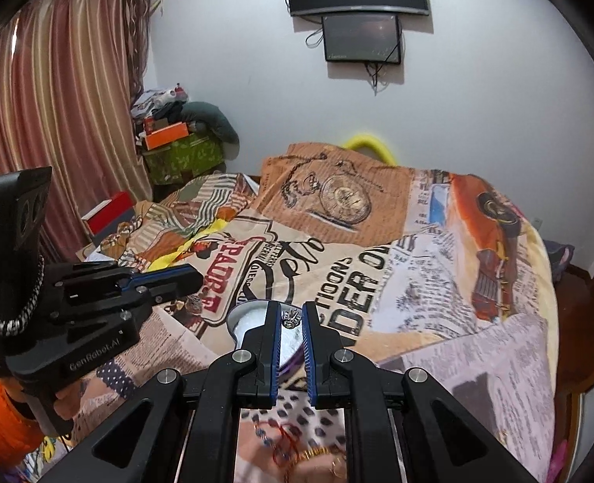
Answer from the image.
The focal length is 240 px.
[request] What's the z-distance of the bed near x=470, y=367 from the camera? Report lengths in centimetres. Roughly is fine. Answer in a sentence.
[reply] Its depth is about 19 cm.
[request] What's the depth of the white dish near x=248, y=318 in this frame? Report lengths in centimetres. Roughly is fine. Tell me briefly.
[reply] Estimated at 27 cm.
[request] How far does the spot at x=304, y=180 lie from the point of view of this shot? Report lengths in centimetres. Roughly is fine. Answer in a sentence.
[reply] The spot at x=304, y=180 sits about 56 cm away.
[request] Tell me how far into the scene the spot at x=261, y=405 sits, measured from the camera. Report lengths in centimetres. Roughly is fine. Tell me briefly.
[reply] About 6 cm from the camera.
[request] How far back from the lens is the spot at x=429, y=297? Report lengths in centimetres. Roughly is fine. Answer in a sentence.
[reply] That's 27 cm.
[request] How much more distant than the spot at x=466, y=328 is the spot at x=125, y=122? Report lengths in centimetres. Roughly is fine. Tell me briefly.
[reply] Looks like 103 cm.
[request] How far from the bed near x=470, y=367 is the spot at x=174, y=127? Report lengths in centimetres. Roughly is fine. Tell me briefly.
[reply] About 163 cm apart.
